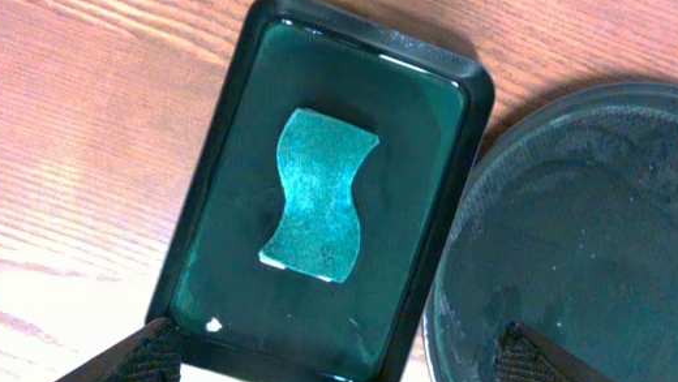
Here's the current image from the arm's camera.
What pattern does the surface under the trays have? Wood grain
Estimate the camera's range to point (411, 154). (Unit: cm) Digits only. 34.1
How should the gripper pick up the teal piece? Gently, across its narrow middle
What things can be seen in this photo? A dark rectangular tray, a teal curved piece, a dark round dish or tray, a wooden surface and gripper tips
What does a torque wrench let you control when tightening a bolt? How much turning force is applied
